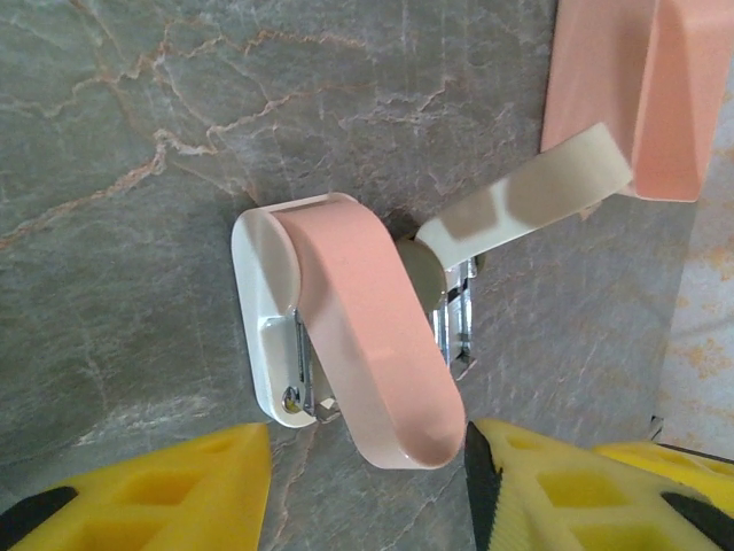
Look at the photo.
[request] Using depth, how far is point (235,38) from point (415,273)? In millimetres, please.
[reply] 81 millimetres
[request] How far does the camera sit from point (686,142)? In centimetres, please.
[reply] 31.6 centimetres
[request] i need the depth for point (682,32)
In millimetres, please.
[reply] 307 millimetres
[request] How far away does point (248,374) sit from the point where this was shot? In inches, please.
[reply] 4.9 inches
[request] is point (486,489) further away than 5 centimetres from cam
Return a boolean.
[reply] true
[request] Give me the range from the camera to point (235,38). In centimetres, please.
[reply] 10.5 centimetres
